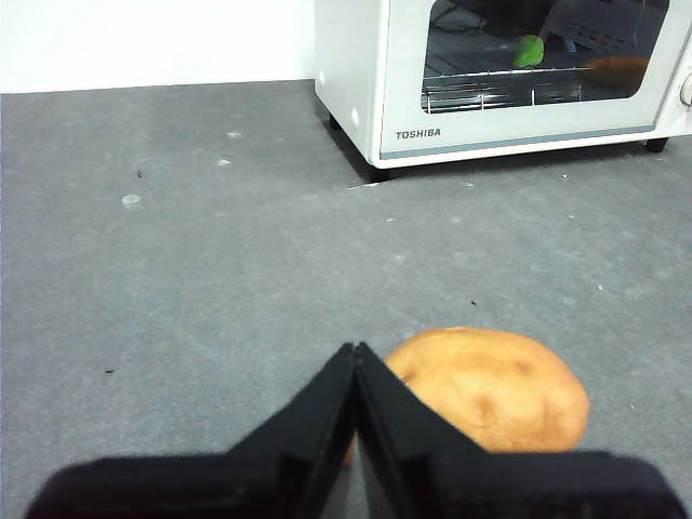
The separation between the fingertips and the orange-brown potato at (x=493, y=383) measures 8.8 centimetres.
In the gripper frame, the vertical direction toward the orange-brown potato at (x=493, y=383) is down.
